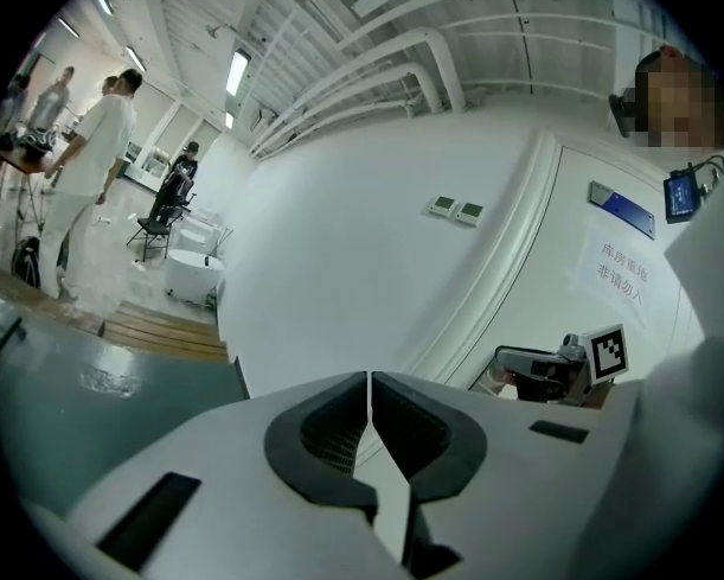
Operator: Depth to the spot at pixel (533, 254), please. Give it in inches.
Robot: Roughly 15.6 in from the viewpoint.
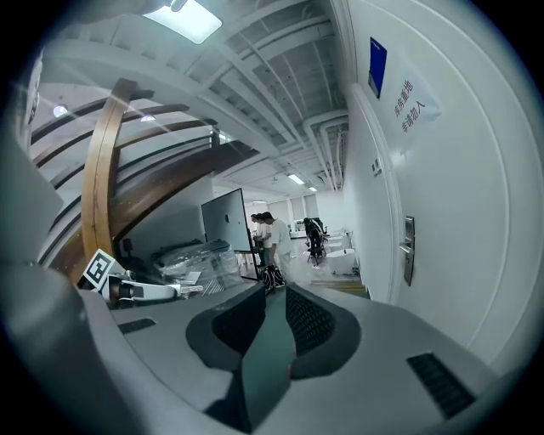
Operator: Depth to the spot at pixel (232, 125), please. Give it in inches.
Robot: Roughly 49.4 in from the viewpoint.
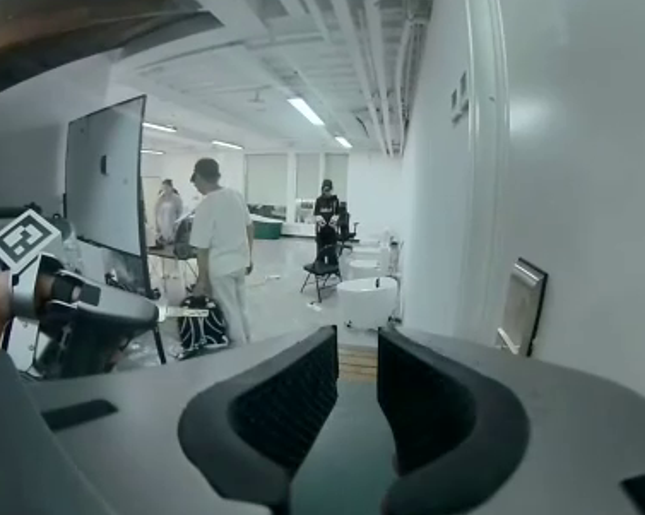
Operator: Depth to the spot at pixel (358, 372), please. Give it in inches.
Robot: Roughly 77.3 in from the viewpoint.
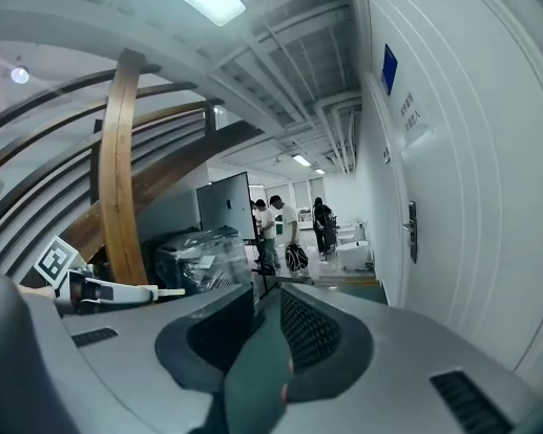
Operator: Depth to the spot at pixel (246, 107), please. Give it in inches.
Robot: Roughly 59.5 in from the viewpoint.
